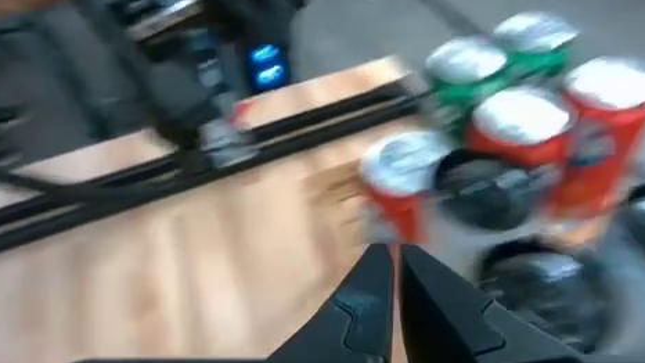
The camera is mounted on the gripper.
The distance between the lens and the surface at (440, 38) is 2.51 m.
By my estimate, the surface at (20, 72) is 2.55 m from the camera.
In this image, the depth of the surface at (355, 24) is roughly 2.76 m.
Looking through the camera, the surface at (616, 333) is about 0.15 m away.
Relative to the surface at (519, 35), the surface at (630, 53) is further back by 1.82 m.
The picture puts the surface at (461, 56) at a depth of 0.34 m.
The surface at (20, 72) and the surface at (519, 35) are 2.87 m apart.
